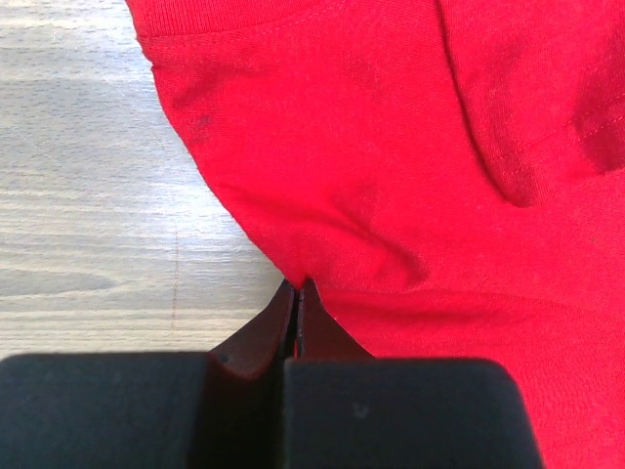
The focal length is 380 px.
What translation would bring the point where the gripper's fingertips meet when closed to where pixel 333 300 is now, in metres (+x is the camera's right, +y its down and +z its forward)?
(0.014, 0.006, 0.003)

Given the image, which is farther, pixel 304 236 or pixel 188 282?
pixel 188 282

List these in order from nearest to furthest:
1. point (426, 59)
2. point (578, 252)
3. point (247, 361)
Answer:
1. point (247, 361)
2. point (426, 59)
3. point (578, 252)

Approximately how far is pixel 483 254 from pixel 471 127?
0.160 feet

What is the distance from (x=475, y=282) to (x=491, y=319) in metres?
0.023

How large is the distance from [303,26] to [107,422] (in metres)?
0.123

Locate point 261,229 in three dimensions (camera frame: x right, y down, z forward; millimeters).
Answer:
(-20, -4, 141)

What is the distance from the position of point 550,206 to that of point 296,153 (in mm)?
97

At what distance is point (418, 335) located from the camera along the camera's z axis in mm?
158

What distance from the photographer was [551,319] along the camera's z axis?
16.2cm

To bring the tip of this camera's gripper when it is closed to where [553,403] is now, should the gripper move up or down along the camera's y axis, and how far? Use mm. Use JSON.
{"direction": "down", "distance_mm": 57}

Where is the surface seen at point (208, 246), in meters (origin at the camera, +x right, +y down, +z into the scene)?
(-0.044, 0.003, 0.156)

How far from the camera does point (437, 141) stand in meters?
0.137

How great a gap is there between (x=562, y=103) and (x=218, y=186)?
0.124 metres

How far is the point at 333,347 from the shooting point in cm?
8.2

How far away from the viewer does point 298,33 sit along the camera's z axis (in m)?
0.122

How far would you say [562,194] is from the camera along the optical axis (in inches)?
5.53

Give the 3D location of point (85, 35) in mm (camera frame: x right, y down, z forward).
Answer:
(-77, -68, 127)

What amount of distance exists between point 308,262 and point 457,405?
114mm

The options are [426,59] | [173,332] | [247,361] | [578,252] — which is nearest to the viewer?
[247,361]

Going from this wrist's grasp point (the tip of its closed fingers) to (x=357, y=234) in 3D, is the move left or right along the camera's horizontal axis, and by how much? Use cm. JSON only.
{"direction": "right", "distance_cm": 2.3}

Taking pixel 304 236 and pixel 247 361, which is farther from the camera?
pixel 304 236

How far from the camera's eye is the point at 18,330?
0.566 ft

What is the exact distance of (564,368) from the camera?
17.0 cm

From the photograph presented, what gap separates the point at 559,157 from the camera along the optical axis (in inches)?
5.33

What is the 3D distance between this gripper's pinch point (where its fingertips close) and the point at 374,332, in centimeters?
3.7

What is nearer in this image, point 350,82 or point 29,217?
point 350,82
